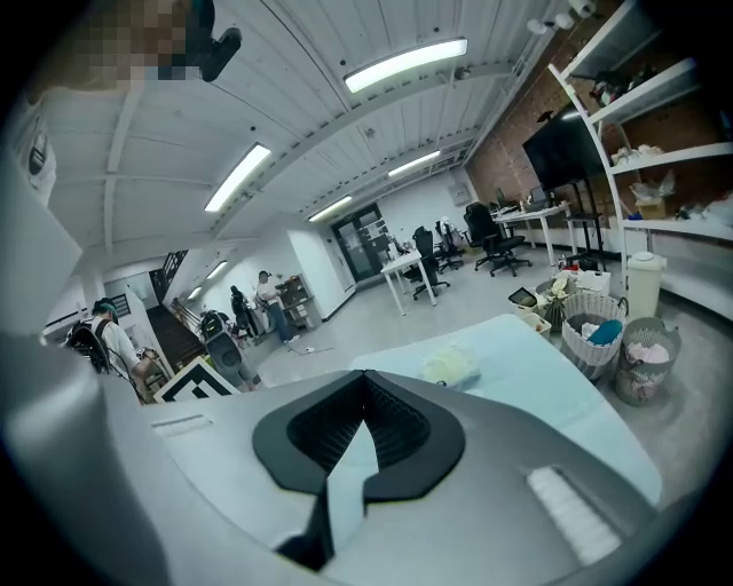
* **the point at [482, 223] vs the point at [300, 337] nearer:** the point at [482, 223]
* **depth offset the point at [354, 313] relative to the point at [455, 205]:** -0.70 metres
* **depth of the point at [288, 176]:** 2.56 metres
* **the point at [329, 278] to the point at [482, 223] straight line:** 3.77 metres
